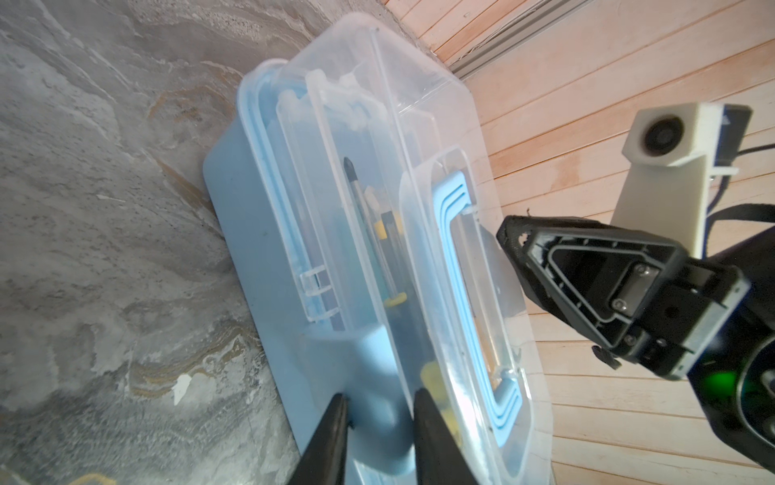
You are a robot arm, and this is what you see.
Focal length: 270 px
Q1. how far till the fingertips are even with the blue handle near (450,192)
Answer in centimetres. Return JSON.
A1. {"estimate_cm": 6.9}

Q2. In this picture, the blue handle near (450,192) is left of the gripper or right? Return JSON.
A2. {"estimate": "right"}

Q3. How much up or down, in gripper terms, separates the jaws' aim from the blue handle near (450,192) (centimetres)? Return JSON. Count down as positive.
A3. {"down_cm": -5.1}

